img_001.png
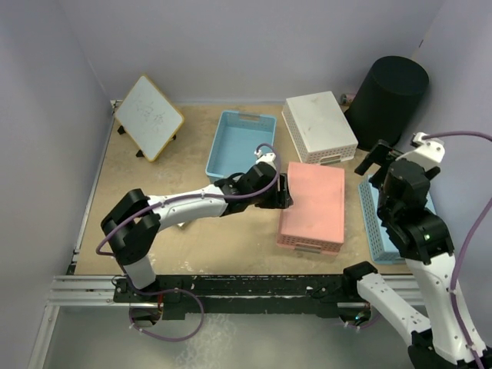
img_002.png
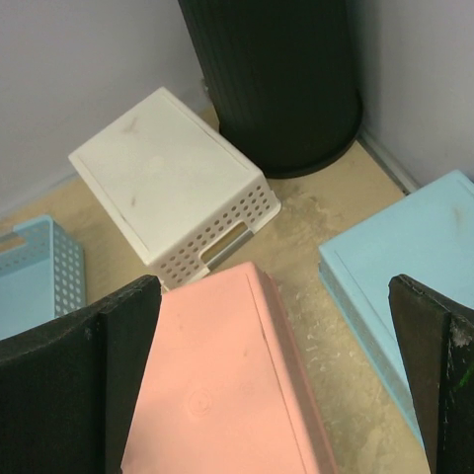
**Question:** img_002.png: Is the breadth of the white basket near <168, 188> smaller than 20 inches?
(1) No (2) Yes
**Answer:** 2

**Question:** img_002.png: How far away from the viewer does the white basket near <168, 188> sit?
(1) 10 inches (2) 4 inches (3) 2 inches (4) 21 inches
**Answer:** 4

